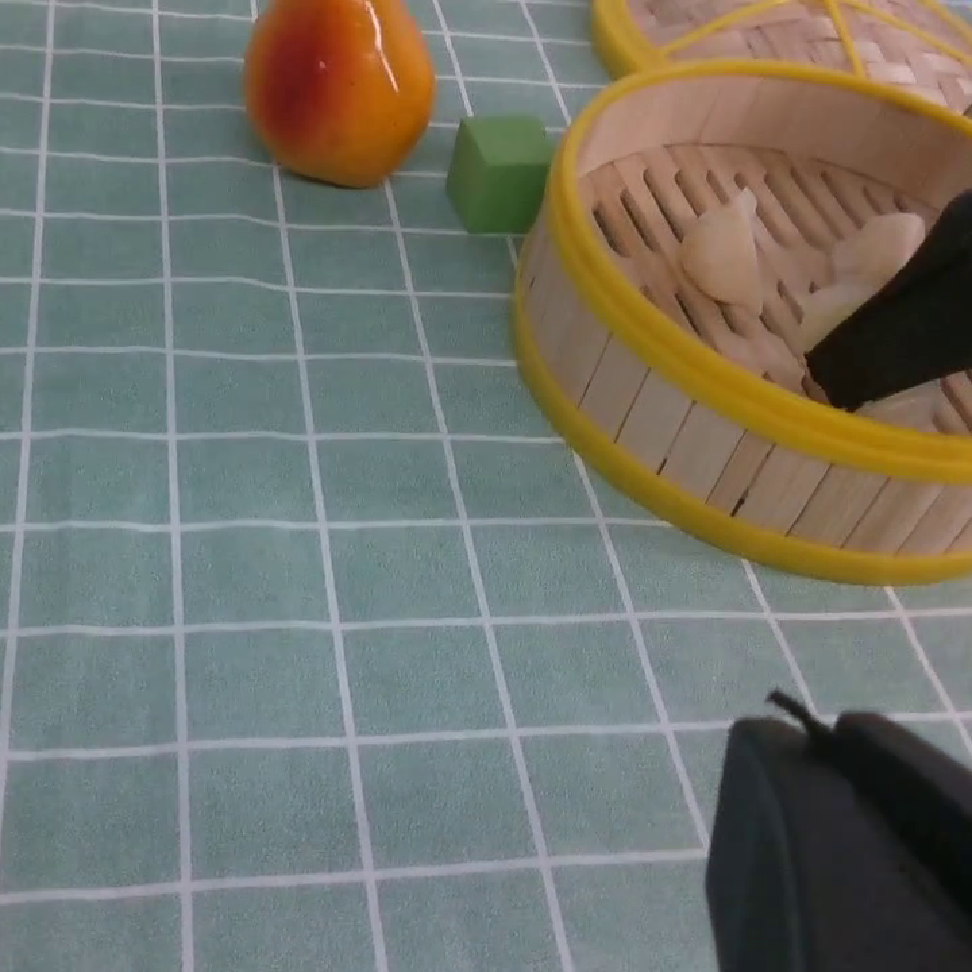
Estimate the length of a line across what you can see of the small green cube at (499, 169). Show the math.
True size ~ 4.9 cm
Edges: (486, 233), (511, 115)
Apparent size = sqrt((511 - 486)**2 + (233 - 115)**2) = 121 px
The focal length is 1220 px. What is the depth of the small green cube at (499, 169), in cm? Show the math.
Depth = focal length * true size / apparent size = 1220 * 4.9 / 121 = 49.4 cm
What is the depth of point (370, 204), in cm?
51.4
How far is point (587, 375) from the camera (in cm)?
41.6
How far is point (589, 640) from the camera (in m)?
0.380
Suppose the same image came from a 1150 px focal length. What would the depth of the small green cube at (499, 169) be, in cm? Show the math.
Depth = focal length * true size / apparent size = 1150 * 4.9 / 121 = 46.6 cm
